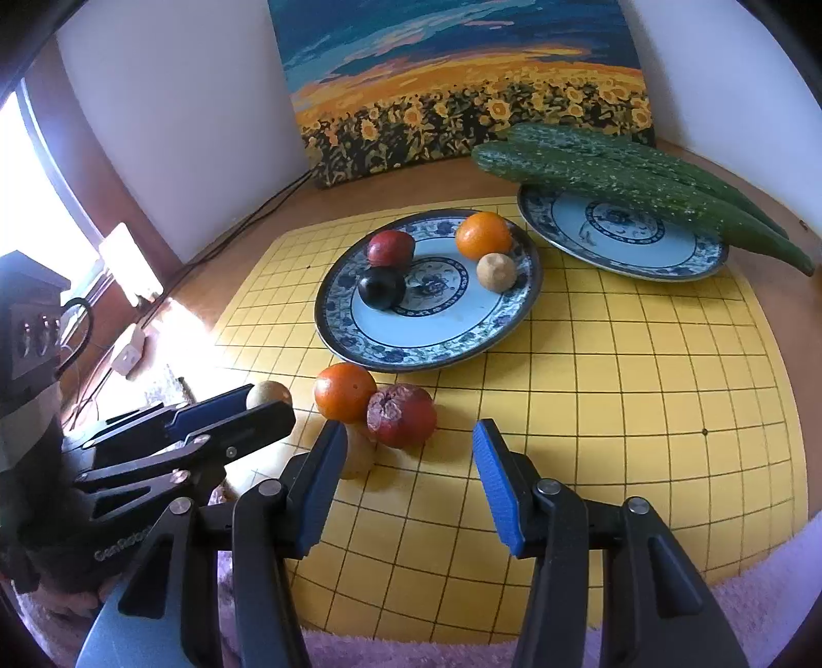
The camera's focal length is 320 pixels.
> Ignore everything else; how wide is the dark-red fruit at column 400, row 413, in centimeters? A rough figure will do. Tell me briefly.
About 3 cm, judging by the image.
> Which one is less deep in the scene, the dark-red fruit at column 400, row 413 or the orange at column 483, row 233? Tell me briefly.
The dark-red fruit, I think.
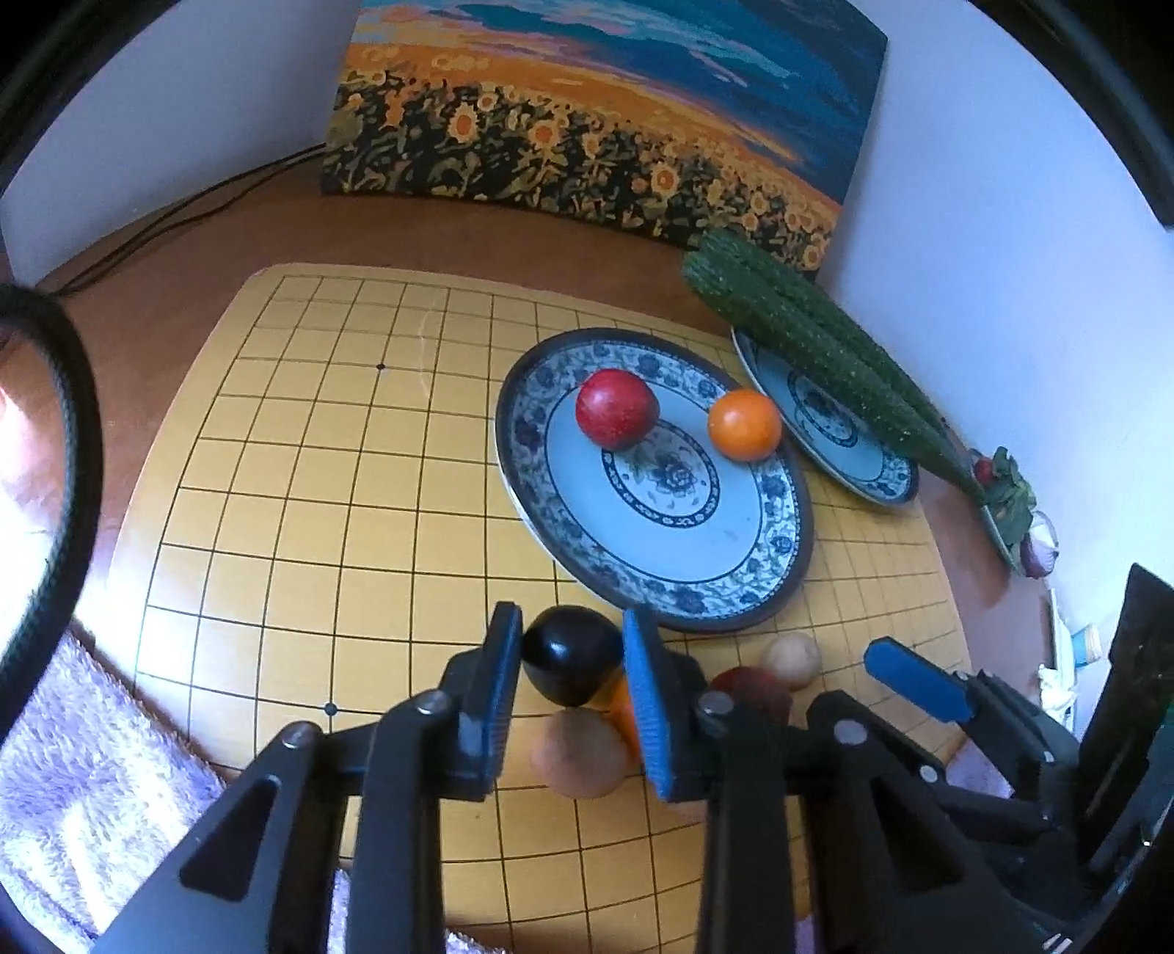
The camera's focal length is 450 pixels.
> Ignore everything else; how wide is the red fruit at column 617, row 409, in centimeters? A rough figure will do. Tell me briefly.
About 3 cm, judging by the image.
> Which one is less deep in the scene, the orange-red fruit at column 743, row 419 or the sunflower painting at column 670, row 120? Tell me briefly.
The orange-red fruit, I think.
